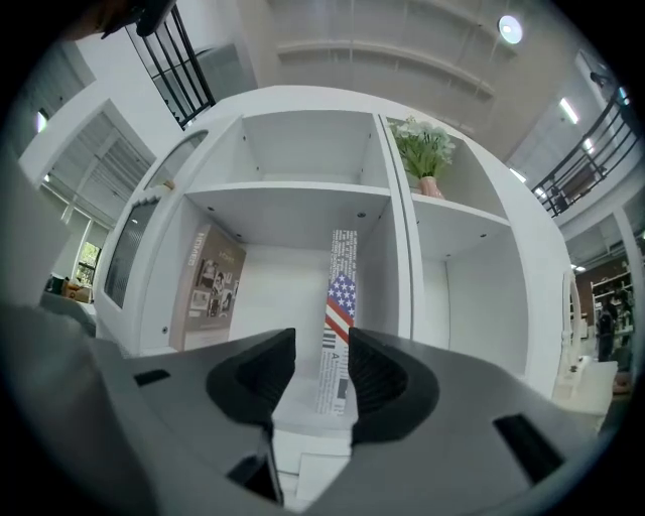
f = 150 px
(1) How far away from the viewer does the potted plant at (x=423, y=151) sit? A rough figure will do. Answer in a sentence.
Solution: The distance between the lens and the potted plant at (x=423, y=151) is 27 centimetres.
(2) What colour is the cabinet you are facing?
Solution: The cabinet is white.
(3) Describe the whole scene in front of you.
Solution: My gripper is facing a white cabinet with open compartments, inside a bright room with railings on an upper level. A brown box or book with pictures on it leans in one compartment, and a narrow printed item with a stars-and-stripes design stands between my jaws. There are also white flowers with green leaves in a pinkish vase on a shelf.
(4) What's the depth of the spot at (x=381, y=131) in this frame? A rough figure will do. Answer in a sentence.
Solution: The distance from the camera to the spot at (x=381, y=131) is 27 centimetres.
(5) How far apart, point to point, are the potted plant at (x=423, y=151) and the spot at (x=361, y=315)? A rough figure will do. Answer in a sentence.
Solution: The estimated distance from the spot at (x=361, y=315) to the potted plant at (x=423, y=151) is 41 centimetres.
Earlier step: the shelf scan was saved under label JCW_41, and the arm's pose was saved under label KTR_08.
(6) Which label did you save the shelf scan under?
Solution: The shelf scan was saved under label JCW_41.
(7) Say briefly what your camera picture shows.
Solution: It shows my dark gripper jaws reaching towards an item standing in an open shelving unit.
